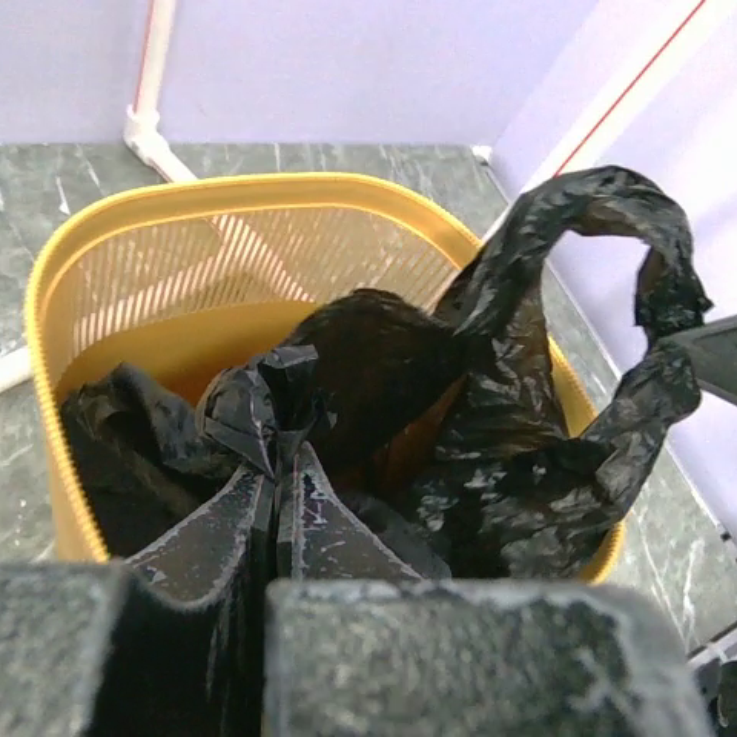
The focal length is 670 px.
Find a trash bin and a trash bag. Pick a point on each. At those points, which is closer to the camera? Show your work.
Trash bin: pixel (183, 272), depth ≈ 36.2 cm
Trash bag: pixel (521, 495), depth ≈ 28.5 cm
Comparison: 28.5 < 36.2
Answer: trash bag
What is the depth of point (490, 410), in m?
0.29
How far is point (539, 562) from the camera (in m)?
0.28
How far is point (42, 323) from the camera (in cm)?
26.7
